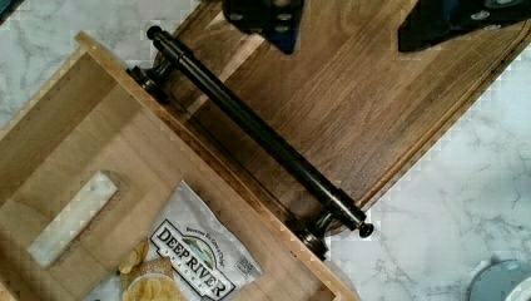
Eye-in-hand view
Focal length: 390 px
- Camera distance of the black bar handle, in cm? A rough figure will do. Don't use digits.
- thirty-eight centimetres
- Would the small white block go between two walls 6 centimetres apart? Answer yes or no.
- yes
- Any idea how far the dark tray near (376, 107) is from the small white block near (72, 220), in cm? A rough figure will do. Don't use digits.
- thirty-five centimetres
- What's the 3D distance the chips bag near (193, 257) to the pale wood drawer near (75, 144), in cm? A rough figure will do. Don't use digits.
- twenty centimetres
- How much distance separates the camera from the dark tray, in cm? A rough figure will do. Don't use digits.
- forty-four centimetres
